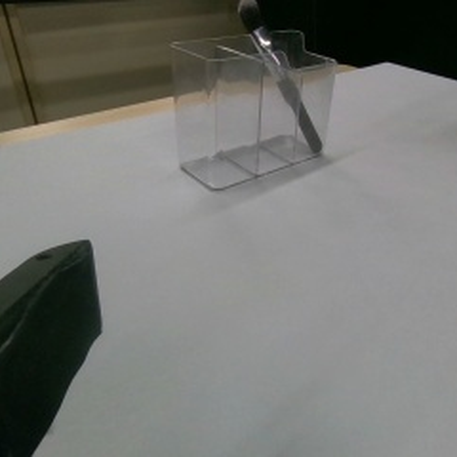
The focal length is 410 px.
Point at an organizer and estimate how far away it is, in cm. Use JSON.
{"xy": [250, 96], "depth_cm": 30.1}
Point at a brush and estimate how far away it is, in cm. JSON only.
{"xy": [286, 84], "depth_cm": 31.7}
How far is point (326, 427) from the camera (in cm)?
17.3
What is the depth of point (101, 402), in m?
0.179
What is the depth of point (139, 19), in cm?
148.3
